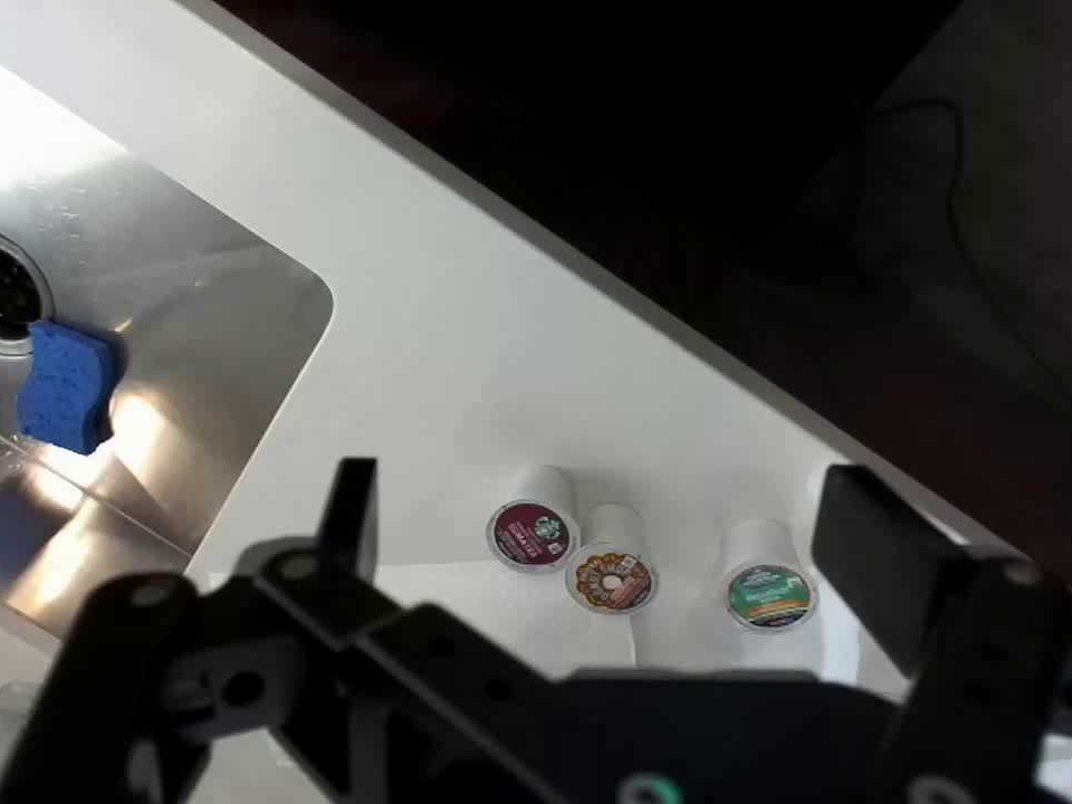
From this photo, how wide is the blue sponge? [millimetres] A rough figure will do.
78 millimeters.
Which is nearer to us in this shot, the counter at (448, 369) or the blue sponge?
The counter.
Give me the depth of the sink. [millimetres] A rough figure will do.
656 millimeters.
